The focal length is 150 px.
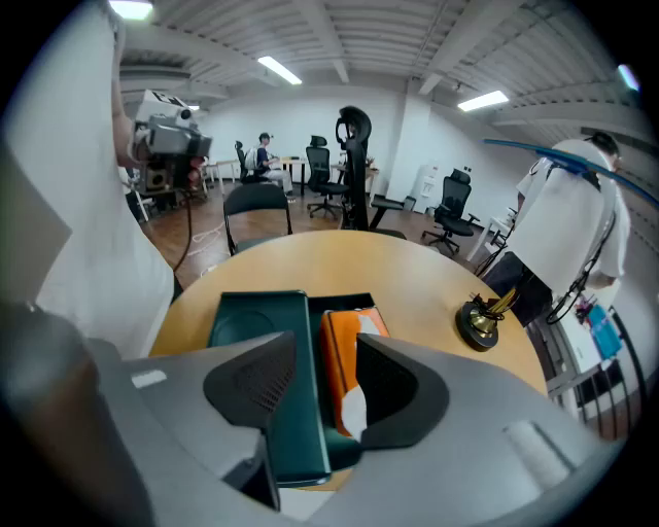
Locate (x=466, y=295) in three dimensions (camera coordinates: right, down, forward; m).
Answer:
(0.415, 0.104, 0.377)

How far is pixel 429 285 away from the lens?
0.398 m

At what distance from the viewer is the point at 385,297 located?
35.2cm

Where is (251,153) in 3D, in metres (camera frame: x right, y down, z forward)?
(-1.579, -2.171, 2.556)

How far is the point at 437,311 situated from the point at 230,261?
55.2 centimetres

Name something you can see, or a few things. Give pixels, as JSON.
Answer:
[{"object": "orange pack", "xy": [350, 339]}, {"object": "white tissue", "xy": [352, 411]}, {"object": "brass desk ornament", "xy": [478, 320]}]

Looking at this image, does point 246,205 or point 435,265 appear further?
point 246,205

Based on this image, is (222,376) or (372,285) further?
(372,285)

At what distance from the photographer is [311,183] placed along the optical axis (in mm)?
2326

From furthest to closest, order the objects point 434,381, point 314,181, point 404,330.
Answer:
point 314,181, point 404,330, point 434,381

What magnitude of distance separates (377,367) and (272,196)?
1200 mm

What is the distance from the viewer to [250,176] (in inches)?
111.49

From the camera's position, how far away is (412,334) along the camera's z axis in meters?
0.282

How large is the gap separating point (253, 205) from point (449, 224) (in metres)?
2.131

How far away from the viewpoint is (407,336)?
10.99 inches

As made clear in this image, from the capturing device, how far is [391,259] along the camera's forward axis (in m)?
0.473

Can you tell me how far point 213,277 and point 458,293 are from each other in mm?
678

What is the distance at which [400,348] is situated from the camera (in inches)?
3.12
